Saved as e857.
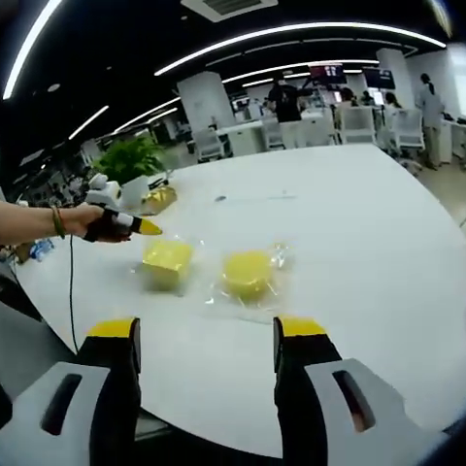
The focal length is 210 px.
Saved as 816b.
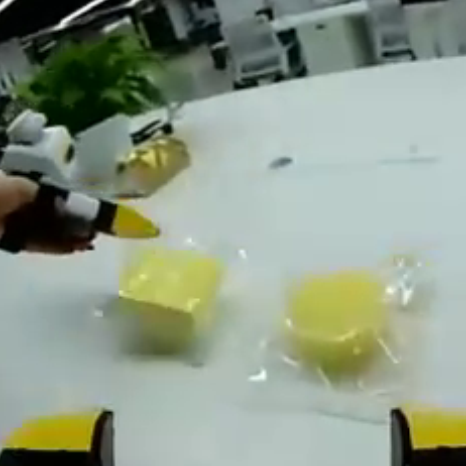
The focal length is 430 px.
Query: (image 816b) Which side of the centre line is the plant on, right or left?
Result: left
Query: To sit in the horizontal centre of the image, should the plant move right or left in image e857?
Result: right
